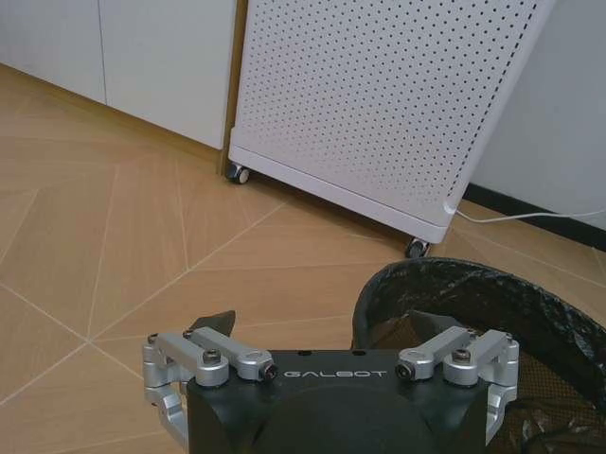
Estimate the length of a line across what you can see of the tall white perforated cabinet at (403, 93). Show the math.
Actual span ≈ 54.3 cm
Opposite edges: (245, 25), (492, 132)
Apparent span = √((492 − 245)² + (132 − 25)²) = 269 px
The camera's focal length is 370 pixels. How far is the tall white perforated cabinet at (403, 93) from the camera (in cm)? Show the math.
Depth = focal length × actual span ÷ apparent span = 370 × 54.3 ÷ 269 = 74.7 cm
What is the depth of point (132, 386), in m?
0.46
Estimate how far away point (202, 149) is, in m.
1.01
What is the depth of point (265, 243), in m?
0.77
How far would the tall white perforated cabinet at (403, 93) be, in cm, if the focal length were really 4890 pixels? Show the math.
Depth = focal length × actual span ÷ apparent span = 4890 × 54.3 ÷ 269 = 987.1 cm
